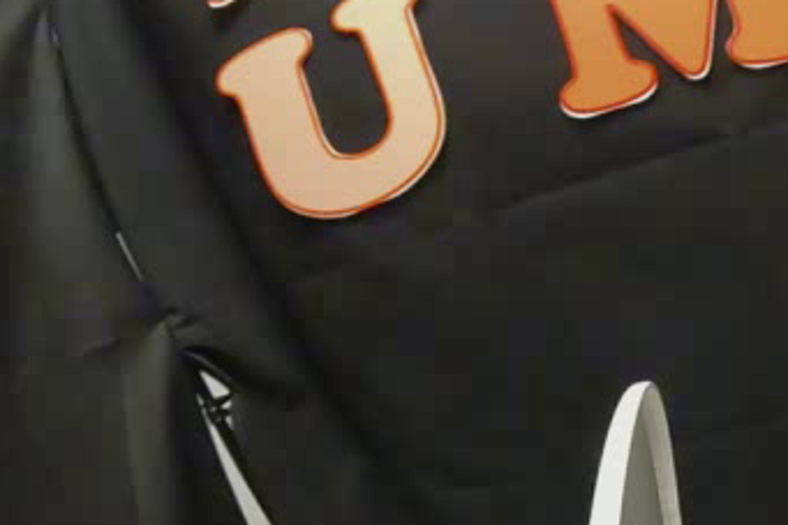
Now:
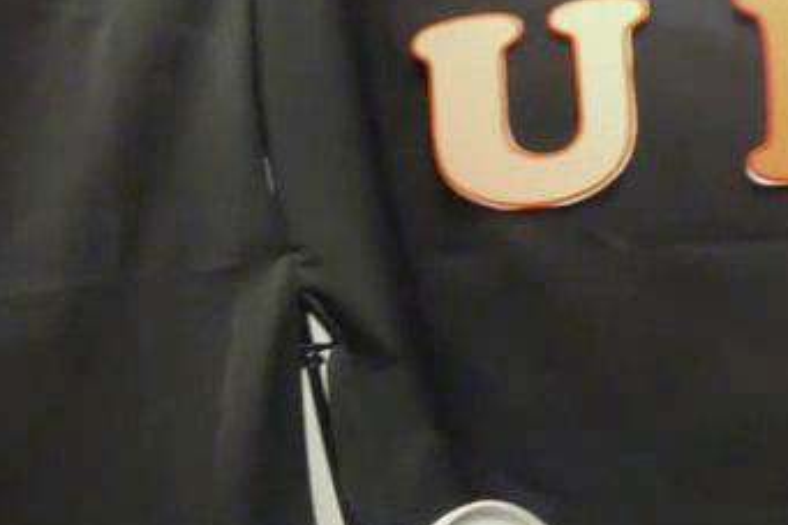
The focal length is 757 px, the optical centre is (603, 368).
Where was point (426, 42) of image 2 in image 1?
[229, 77]
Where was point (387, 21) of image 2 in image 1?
[193, 69]
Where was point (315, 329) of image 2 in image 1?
[210, 384]
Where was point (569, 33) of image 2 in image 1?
[354, 28]
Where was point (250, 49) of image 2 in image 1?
[72, 130]
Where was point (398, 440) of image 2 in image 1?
[326, 472]
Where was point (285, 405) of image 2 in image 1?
[200, 464]
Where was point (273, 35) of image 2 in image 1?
[89, 111]
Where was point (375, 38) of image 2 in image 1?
[188, 88]
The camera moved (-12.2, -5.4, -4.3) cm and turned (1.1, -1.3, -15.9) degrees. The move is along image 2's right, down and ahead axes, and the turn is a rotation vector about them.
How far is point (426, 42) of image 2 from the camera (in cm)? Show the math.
In image 1: (229, 77)
Lens distortion: too large to triangulate
Depth by eye ~ 103.9 cm
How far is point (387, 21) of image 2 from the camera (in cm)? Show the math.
In image 1: (193, 69)
Lens distortion: too large to triangulate
Depth by eye ~ 104.4 cm
